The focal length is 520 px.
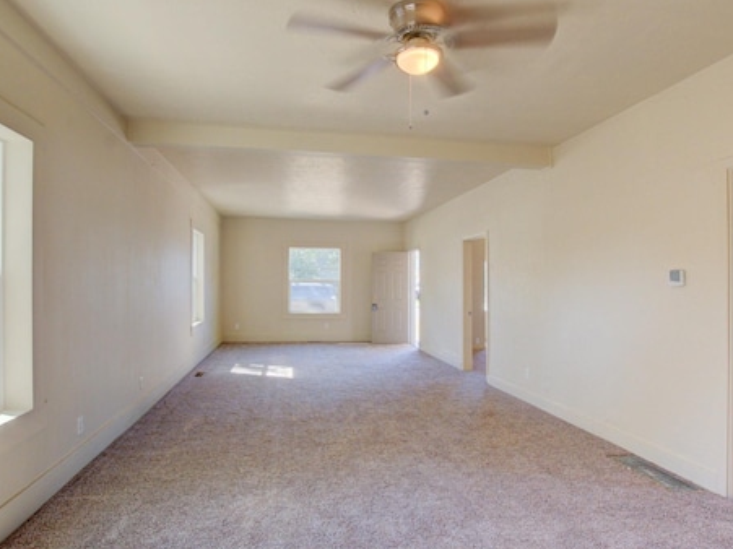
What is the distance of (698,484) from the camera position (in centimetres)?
301

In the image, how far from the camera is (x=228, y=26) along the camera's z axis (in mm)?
2640

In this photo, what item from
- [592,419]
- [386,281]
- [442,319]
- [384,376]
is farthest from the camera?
[386,281]

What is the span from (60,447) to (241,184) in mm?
4197

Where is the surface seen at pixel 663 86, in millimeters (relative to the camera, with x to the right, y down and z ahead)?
(1918, -1210, 3201)

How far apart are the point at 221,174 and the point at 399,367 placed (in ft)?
11.5

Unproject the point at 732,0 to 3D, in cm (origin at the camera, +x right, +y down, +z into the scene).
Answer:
(164, -123, 220)

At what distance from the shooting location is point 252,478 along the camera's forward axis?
3.34m

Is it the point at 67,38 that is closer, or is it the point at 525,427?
the point at 67,38

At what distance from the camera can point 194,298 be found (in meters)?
7.71

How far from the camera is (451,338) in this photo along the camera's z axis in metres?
7.78

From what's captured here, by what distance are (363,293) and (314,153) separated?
6206mm

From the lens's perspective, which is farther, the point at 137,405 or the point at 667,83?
the point at 137,405

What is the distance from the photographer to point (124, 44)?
114 inches

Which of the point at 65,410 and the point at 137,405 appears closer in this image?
the point at 65,410

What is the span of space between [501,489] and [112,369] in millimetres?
2877

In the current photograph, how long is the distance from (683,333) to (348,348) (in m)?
6.80

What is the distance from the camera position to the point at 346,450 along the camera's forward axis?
3.84 m

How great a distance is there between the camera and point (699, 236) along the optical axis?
303 centimetres

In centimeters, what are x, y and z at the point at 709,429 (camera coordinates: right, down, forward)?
(204, 93, 297)

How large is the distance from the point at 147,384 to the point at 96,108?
98.9 inches

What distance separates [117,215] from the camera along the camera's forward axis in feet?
13.3

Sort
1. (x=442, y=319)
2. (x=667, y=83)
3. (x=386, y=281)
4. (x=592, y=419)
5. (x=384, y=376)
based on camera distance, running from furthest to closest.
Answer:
(x=386, y=281)
(x=442, y=319)
(x=384, y=376)
(x=592, y=419)
(x=667, y=83)
